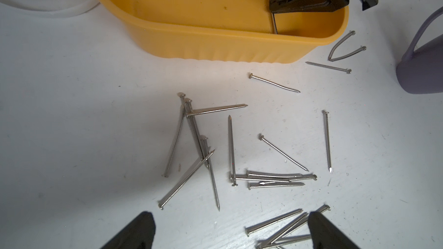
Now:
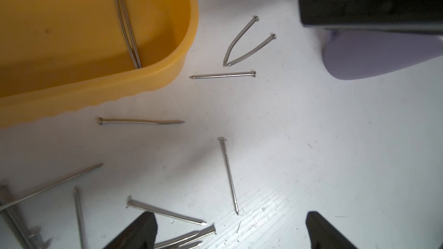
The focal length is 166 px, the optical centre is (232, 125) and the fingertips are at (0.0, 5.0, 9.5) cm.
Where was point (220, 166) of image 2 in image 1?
[320, 132]
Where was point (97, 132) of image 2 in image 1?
[246, 83]
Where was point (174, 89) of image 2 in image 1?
[294, 67]
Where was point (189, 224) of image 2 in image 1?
[296, 167]
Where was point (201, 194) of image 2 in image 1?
[306, 147]
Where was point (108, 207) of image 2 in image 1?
[247, 136]
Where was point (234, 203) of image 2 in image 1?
[328, 162]
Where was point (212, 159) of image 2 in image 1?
[315, 125]
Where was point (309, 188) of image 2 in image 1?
[381, 169]
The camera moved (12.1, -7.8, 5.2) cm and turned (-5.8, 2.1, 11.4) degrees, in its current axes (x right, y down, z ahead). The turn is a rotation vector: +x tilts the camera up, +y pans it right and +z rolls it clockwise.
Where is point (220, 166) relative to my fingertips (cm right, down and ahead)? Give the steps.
Same point in image 1: (320, 132)
Lens distortion: small
With the camera's turn undone = (320, 132) rotated by (5.8, -2.1, -11.4) degrees = (311, 99)
Disparity in x = 311 - 220 = 91 px
Pixels from centre = 311 - 232 = 79 px
Depth = (focal length * move right - pixels from centre * move ahead) / disparity = (166 * 12.1 - 79 * 5.2) / 91 = (2008.6 - 410.8) / 91 = 1597.8 / 91 = 17.6 cm
Right of the camera ~ -1.4 cm
Down from the camera ~ 4.1 cm
From the fingertips = (right, down, depth) - fingertips = (-1.4, 4.1, 17.6) - (0.0, 5.0, 9.5) = (-1.4, -0.9, 8.1) cm
Between the fingers? no
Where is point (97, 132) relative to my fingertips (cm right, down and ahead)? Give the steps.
Same point in image 1: (246, 83)
Lens distortion: small
With the camera's turn undone = (246, 83) rotated by (5.8, -2.1, -11.4) degrees = (230, 63)
Disparity in x = 230 - 97 = 133 px
Pixels from centre = 230 - 232 = -2 px
Depth = (focal length * move right - pixels from centre * move ahead) / disparity = (166 * 12.1 - (-2) * 5.2) / 133 = (2008.6 - (-10.4)) / 133 = 2019 / 133 = 15.2 cm
Right of the camera = (x - centre x) * depth / focal length = (97 - 232) * 15.2 / 166 = -12.4 cm
Down from the camera = (y - centre y) * depth / focal length = (132 - 125) * 15.2 / 166 = 0.6 cm
From the fingertips = (right, down, depth) - fingertips = (-12.4, 0.6, 15.2) - (0.0, 5.0, 9.5) = (-12.4, -4.4, 5.7) cm
Between the fingers? no
